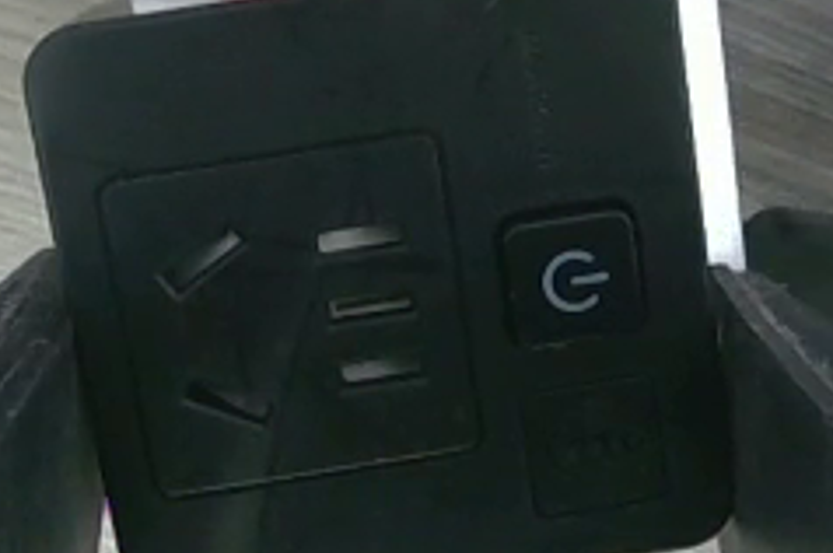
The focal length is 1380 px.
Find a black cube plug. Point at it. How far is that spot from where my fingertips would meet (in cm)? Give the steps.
Where the fingertips would meet: at (413, 292), depth ≈ 14.9 cm
Black cube plug: at (376, 201), depth ≈ 12.3 cm
Forward = object depth − fingertip depth = 12.3 − 14.9 = -2.6 cm
Right of the fingertips ≈ -0.3 cm
Down from the fingertips ≈ -1.1 cm
Straight-line distance = √(forward² + right² + down²) = √((-2.6)² + (-0.3)² + (-1.1)²) = 2.8 cm
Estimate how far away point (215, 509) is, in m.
0.126
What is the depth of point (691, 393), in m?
0.128
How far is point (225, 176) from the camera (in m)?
0.122
